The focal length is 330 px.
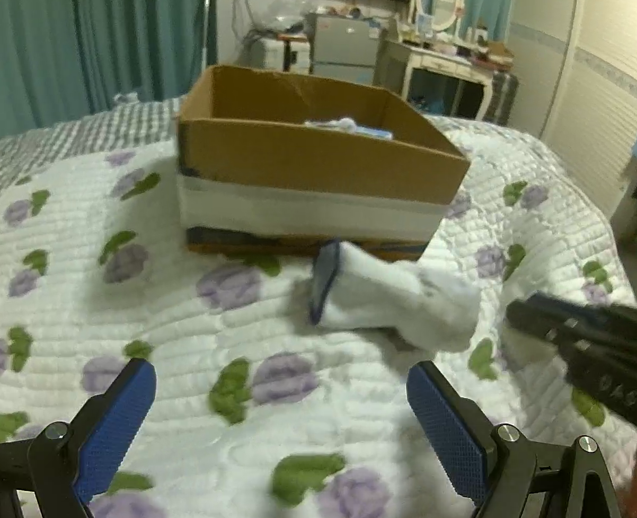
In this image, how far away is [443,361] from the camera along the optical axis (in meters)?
0.254

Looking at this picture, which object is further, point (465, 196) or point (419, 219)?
point (465, 196)

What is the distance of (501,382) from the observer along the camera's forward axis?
235 mm

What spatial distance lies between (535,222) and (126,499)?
442 millimetres

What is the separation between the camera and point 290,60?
1558mm

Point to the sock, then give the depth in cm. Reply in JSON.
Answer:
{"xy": [388, 299], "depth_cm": 21.5}

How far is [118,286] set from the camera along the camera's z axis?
0.247m

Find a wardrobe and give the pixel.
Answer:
(600, 50)

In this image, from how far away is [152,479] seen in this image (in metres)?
0.125

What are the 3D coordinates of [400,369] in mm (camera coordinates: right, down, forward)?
(63, 81, 230)

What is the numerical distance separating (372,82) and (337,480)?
2096 mm

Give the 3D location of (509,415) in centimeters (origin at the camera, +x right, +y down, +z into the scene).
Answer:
(15.6, 12.0, 20.6)

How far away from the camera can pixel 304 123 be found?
14.41 inches

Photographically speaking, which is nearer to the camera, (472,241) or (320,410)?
(320,410)

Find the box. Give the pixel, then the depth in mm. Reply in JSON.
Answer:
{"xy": [313, 172], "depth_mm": 212}

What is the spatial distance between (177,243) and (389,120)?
0.904ft

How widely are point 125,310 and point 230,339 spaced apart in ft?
0.334

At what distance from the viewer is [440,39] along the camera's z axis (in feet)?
5.882

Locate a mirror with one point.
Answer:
(435, 39)

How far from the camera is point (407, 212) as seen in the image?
255mm

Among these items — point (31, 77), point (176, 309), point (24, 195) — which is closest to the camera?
point (176, 309)
